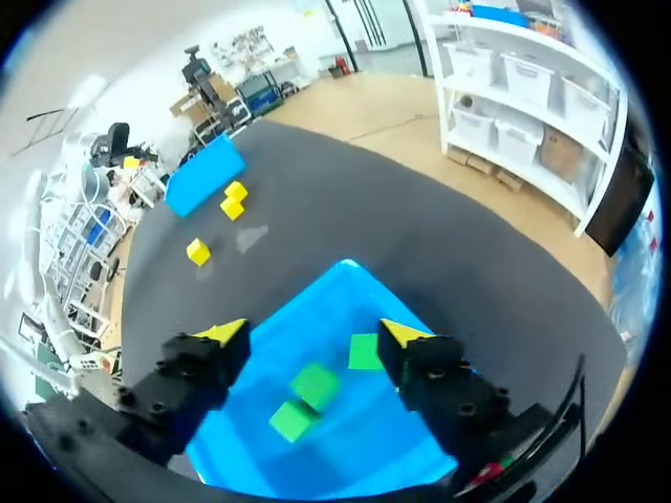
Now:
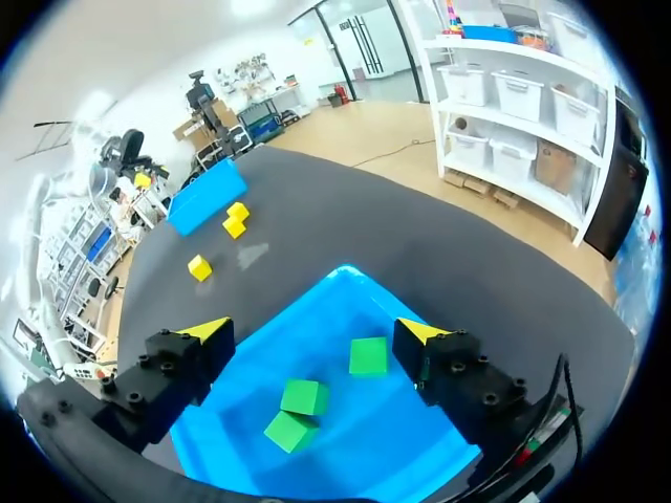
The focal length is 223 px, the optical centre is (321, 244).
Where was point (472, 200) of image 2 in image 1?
[474, 180]
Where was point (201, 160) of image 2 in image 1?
[199, 135]
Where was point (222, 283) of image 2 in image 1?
[221, 267]
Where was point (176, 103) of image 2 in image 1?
[172, 78]
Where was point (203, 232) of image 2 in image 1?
[201, 213]
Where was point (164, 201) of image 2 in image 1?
[162, 178]
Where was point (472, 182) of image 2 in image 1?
[475, 161]
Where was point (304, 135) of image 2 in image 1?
[304, 107]
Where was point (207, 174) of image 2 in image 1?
[204, 151]
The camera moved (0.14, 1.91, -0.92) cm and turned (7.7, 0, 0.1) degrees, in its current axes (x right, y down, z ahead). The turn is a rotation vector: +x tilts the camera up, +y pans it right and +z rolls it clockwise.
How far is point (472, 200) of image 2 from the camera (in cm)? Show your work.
Same point in image 1: (474, 180)
Lens distortion: too large to triangulate
Depth ~ 111.9 cm
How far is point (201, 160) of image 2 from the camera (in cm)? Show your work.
Same point in image 1: (199, 135)
Lens distortion: too large to triangulate
Depth ~ 301.8 cm
